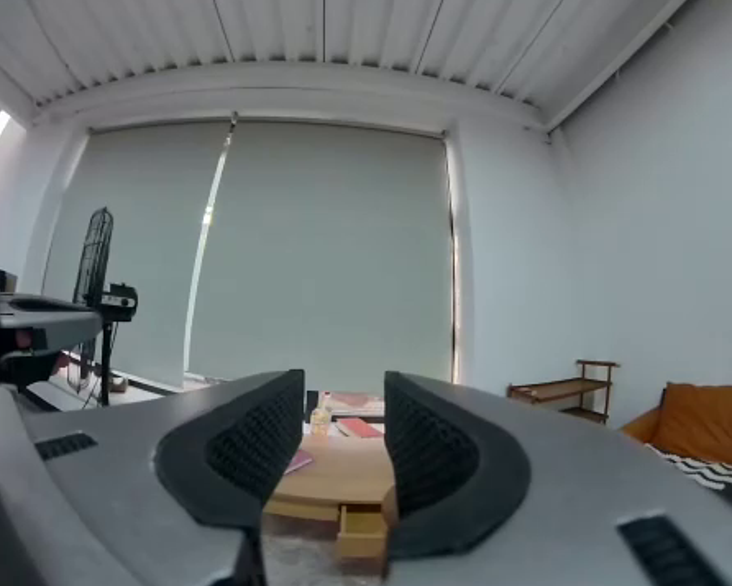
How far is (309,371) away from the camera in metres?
1.498

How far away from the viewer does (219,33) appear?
0.955m

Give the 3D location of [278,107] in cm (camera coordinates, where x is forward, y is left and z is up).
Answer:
(148.4, 67.0, 140.5)

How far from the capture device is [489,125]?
1.633 metres

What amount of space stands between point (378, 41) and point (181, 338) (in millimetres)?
2456

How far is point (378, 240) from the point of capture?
1.623 metres

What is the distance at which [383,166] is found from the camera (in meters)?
1.668

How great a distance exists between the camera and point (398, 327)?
1608mm

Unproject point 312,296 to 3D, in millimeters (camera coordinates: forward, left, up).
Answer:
(1529, 332, -25)

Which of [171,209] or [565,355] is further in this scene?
[565,355]

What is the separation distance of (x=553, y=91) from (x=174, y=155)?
3.255m

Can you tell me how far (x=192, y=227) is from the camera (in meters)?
1.417

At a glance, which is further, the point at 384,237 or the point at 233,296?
the point at 384,237

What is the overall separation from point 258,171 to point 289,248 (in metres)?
0.632

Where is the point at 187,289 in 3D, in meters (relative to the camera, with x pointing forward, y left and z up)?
(1.395, 1.155, -0.016)

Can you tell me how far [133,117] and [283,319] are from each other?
2.241 m

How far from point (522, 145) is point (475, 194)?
818mm

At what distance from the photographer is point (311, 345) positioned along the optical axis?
1.511m

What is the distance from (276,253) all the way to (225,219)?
442mm

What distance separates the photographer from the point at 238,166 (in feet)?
4.885
